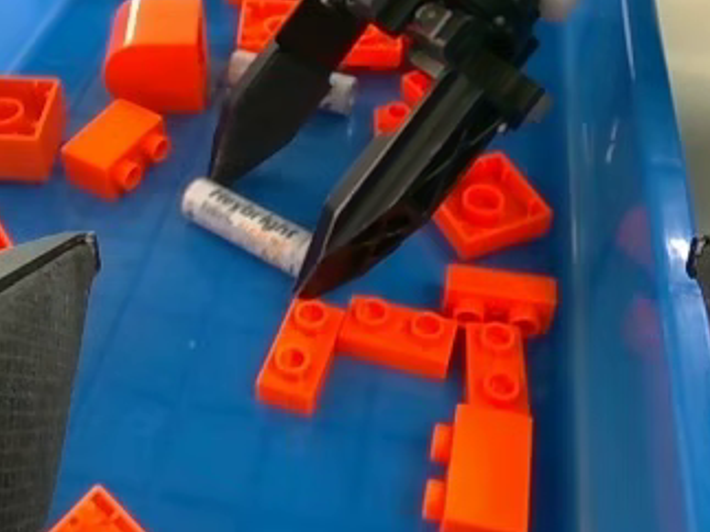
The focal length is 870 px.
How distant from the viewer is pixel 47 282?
87 millimetres

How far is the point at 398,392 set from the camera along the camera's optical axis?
23.3 cm

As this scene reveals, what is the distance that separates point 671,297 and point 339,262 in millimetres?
88

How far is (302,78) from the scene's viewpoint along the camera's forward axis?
26.9 cm

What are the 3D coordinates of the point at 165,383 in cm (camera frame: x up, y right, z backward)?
(-3.1, -5.0, -23.2)

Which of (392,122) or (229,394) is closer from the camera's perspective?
(229,394)

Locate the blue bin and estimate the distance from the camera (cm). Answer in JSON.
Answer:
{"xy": [664, 324], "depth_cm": 18.5}

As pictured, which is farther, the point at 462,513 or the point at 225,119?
the point at 225,119

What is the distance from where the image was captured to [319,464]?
0.219 m

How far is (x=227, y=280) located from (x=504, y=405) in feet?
0.285

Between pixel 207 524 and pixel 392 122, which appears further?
pixel 392 122

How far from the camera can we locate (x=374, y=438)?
0.224 metres

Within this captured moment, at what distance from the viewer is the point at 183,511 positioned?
20.9 cm

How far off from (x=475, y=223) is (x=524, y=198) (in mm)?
18

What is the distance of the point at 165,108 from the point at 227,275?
77mm

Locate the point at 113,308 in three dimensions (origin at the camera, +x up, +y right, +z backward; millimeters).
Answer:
(-12, -69, -246)

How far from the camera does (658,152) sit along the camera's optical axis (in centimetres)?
22.0

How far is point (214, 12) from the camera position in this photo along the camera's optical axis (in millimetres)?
341
